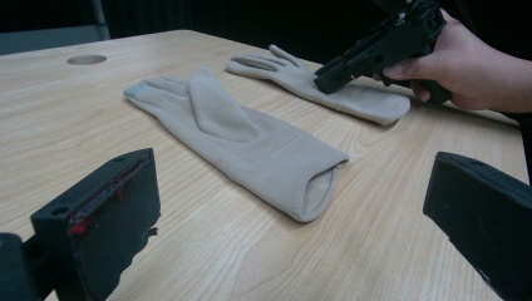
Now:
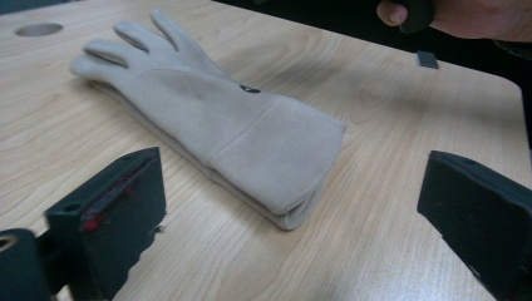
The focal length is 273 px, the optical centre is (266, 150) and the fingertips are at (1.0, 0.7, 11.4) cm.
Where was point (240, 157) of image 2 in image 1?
[258, 173]
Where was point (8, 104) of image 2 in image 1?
[60, 116]
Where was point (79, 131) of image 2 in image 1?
[119, 139]
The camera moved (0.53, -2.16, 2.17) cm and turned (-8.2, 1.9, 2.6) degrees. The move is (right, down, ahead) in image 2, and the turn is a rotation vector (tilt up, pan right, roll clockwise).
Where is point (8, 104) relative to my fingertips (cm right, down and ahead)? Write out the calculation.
In image 1: (60, 116)
Lens distortion: small
With the camera's turn undone = (60, 116) rotated by (8.2, -1.9, -2.6) degrees = (37, 84)
Parallax in x = 37 - 8 = 29 px
Pixels from centre = 37 - 266 = -229 px
Depth = (focal length * move right - pixels from centre * move ahead) / parallax = (273 * 0.53 - (-229) * 2.17) / 29 = (144.69 - (-496.93)) / 29 = 641.62 / 29 = 22.1 cm
Right of the camera ≈ -21.1 cm
Down from the camera ≈ -3.8 cm
Offset = (right, down, depth) - fingertips = (-21.1, -3.8, 22.1) - (1.0, 0.7, 11.4) = (-22.1, -4.5, 10.7) cm
Between the fingers? no
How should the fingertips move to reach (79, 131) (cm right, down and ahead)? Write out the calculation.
In image 1: (119, 139)
Lens distortion: small
With the camera's turn undone = (119, 139) rotated by (8.2, -1.9, -2.6) degrees = (104, 106)
Parallax in x = 104 - 79 = 25 px
Pixels from centre = 104 - 266 = -162 px
Depth = (focal length * move right - pixels from centre * move ahead) / parallax = (273 * 0.53 - (-162) * 2.17) / 25 = (144.69 - (-351.54)) / 25 = 496.23 / 25 = 19.8 cm
Right of the camera = (x - centre x) * depth / focal length = (79 - 266) * 19.8 / 273 = -13.6 cm
Down from the camera = (y - centre y) * depth / focal length = (131 - 150) * 19.8 / 273 = -1.4 cm
Offset = (right, down, depth) - fingertips = (-13.6, -1.4, 19.8) - (1.0, 0.7, 11.4) = (-14.6, -2.1, 8.4) cm
Between the fingers? no
